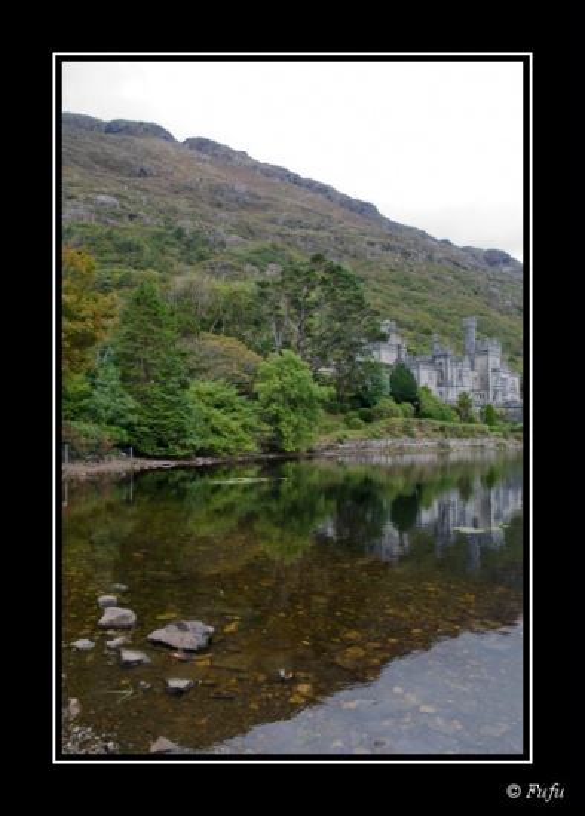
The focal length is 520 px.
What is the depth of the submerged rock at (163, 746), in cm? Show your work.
Edge pixels: (149, 748), (177, 747)
Real span ~ 14.5 cm
Span in the image = sqrt((177 - 149)**2 + (748 - 747)**2) = 28 px
Distance from the camera = focal length * real span / span in the image = 520 * 14.5 / 28 = 269.3 cm
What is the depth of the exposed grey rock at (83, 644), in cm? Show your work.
Edge pixels: (69, 645), (95, 645)
Real span ~ 18.7 cm
Span in the image = 95 - 69 = 26 px
Distance from the camera = focal length * real span / span in the image = 520 * 18.7 / 26 = 374.0 cm
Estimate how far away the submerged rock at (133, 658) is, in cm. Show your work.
Edge pixels: (119, 655), (150, 661)
Real span ~ 21.6 cm
Span in the image = sqrt((150 - 119)**2 + (661 - 655)**2) = 32 px
Distance from the camera = focal length * real span / span in the image = 520 * 21.6 / 32 = 351.0 cm
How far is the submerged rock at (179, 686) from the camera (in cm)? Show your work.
Edge pixels: (165, 683), (193, 686)
Real span ~ 17.3 cm
Span in the image = sqrt((193 - 165)**2 + (686 - 683)**2) = 28 px
Distance from the camera = focal length * real span / span in the image = 520 * 17.3 / 28 = 321.3 cm
